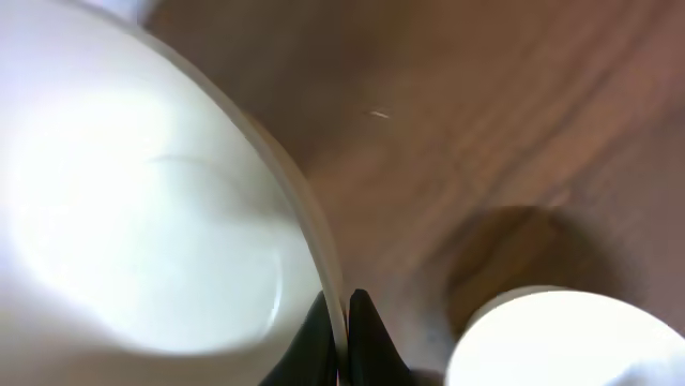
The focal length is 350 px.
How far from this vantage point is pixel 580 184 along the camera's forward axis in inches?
8.05

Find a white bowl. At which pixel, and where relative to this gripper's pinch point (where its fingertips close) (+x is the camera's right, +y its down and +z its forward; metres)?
[139,214], offset (-0.079, -0.026, 0.042)

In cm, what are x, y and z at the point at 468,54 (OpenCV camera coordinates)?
(8.2, -8.7, 21.9)

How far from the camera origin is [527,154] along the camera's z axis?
212 mm

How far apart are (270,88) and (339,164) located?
79mm

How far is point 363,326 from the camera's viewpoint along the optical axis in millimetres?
72

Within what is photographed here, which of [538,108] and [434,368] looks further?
[434,368]

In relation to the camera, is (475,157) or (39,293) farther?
(475,157)

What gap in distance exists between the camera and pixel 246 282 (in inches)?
5.35

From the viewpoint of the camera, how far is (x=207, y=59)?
0.898ft

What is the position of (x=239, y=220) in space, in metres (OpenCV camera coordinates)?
(-0.038, 0.011, 0.133)

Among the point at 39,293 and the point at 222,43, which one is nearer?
the point at 39,293

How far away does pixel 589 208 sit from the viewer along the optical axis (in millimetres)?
204

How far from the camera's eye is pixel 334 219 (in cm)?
24.9

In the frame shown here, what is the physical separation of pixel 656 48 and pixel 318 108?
0.20m

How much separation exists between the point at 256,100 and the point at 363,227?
0.12 metres

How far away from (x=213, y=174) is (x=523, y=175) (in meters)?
0.18

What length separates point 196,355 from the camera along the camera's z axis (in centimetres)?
14.2
